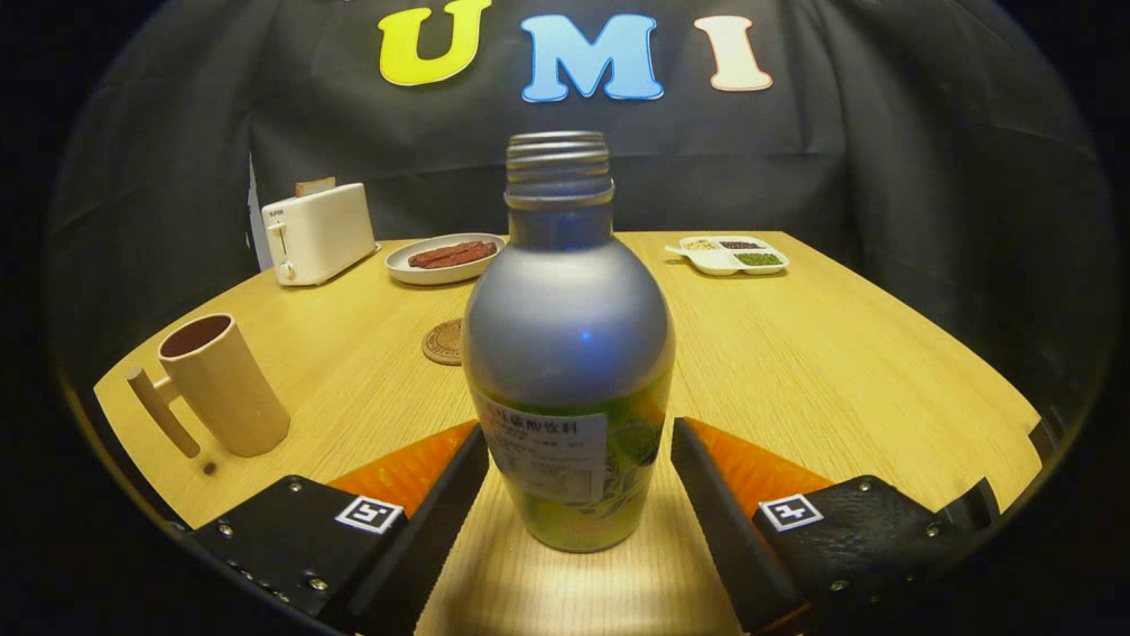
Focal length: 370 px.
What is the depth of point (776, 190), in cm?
70.1
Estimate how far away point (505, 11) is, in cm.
63.2
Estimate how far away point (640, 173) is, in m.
0.74
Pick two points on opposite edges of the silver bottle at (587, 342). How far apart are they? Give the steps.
Real size ≈ 5.8 cm
Edges: (464, 342), (674, 342)
Apparent size = 674 - 464 = 210 px
